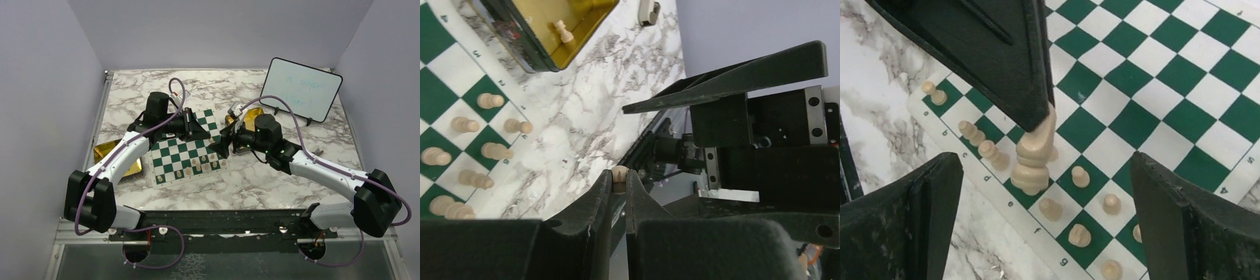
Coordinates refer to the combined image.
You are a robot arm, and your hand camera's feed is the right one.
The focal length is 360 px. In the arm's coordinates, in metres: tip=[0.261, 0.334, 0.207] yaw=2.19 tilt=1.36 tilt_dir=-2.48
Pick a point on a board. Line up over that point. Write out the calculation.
Board: pixel (1192, 55)
Where the gripper would land: (1046, 162)
Gap right in the image ≈ 0.112 m
Gap up in the image ≈ 0.173 m
Image right, in the arm's axes = (cos(yaw), sin(yaw)) = (cos(2.19), sin(2.19)) = (-0.580, 0.814)
Image up, in the arm's axes = (-sin(yaw), cos(yaw)) = (-0.814, -0.580)
Move = gap right * image right + gap up * image up = 0.112 * (-0.580, 0.814) + 0.173 * (-0.814, -0.580) = (-0.206, -0.009) m
Goal = tip + move = (0.261, 0.334) + (-0.206, -0.009) = (0.055, 0.325) m
Distance to move = sqrt((-0.206)^2 + (-0.009)^2) = 0.206 m
Lined up already (within 0.02 m)? 0.206 >= 0.02, so no
